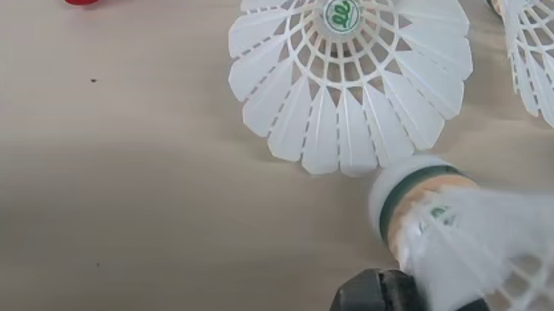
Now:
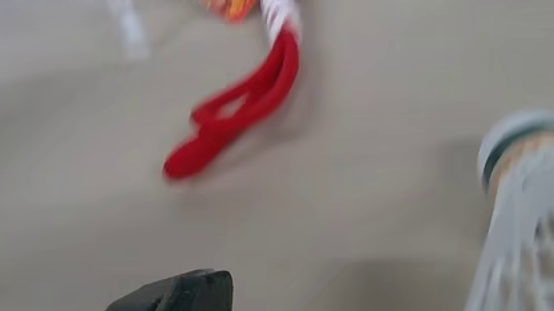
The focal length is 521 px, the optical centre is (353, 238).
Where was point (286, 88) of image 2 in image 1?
out of view
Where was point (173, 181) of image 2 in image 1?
[69, 5]
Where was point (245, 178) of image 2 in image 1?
[132, 10]
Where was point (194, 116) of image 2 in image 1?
out of view
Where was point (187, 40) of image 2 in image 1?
out of view
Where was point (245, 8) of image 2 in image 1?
out of view
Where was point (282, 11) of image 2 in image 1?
out of view
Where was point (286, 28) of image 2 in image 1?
out of view
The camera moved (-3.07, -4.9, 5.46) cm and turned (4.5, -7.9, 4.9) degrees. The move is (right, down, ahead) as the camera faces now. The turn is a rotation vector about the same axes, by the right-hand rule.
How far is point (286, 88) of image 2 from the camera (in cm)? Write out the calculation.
Match in image 1: out of view, so can't triangulate
Depth ~ 18.2 cm
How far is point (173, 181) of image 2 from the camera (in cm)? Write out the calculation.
Match in image 1: (69, 5)
Lens distortion: small
With the camera's turn undone = (69, 5) rotated by (-4.5, 7.9, -4.9) degrees = (147, 85)
Shift in y = 85 - 181 = -96 px
Pixels from centre = 85 - 238 = -153 px
Depth = (focal length * move down - pixels from centre * move ahead) / shift = (521 * (-4.9) - (-153) * 5.46) / (-96) = (-2552.9 - (-835.38)) / (-96) = -1717.52 / (-96) = 17.9 cm
